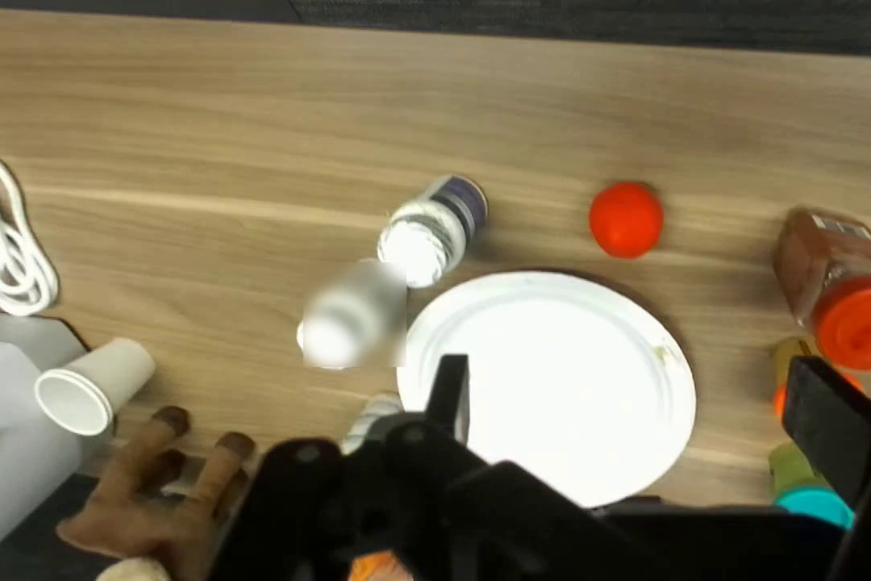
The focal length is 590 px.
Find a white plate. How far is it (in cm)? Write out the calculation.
Position in the image: (581, 384)
Opposite edges: (420, 314), (687, 440)
Span in pixels = sqrt((687 - 420)^2 + (440 - 314)^2) = 295 px
True span: about 21.2 cm
Distance from the camera = focal length * true span / span in pixels = 590 * 21.2 / 295 = 42.4 cm
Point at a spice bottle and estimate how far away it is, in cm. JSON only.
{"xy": [843, 279], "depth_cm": 27.4}
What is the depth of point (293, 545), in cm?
8.6
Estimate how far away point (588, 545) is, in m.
0.079
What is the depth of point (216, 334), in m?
0.495
